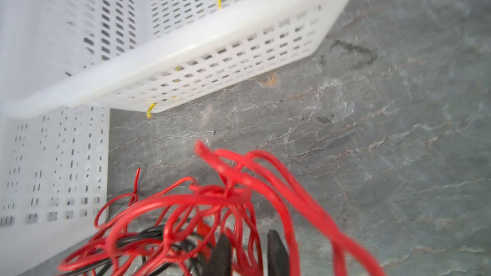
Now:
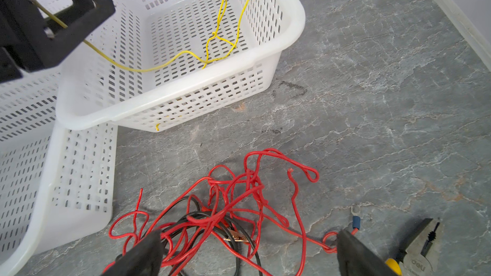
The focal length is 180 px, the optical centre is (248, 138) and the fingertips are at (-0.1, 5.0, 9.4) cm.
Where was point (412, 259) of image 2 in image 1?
out of view
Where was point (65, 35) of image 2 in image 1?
out of view
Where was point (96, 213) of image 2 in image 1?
[83, 219]
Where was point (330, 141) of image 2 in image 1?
[414, 142]
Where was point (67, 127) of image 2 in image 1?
[7, 111]
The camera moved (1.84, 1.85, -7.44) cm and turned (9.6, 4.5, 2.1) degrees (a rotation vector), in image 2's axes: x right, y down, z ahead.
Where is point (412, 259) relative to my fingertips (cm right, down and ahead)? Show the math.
Same point in image 1: out of view, so can't triangulate
Depth by eye ≈ 15.8 cm
Right of the camera ≈ 14.4 cm
Down from the camera ≈ 10.0 cm
From the fingertips = (right, down, depth) − fingertips = (14.4, 10.0, 15.8) − (-0.1, 5.0, 9.4) = (14.5, 5.0, 6.4) cm
If I closed now, would that point be between the fingertips? no
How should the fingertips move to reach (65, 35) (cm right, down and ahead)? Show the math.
Same point in image 1: out of view, so can't triangulate
Depth by eye ≈ 14.1 cm
Right of the camera ≈ -14.4 cm
Down from the camera ≈ -7.6 cm
From the fingertips = (right, down, depth) − fingertips = (-14.4, -7.6, 14.1) − (-0.1, 5.0, 9.4) = (-14.3, -12.6, 4.7) cm
If I closed now, would that point be between the fingertips? no
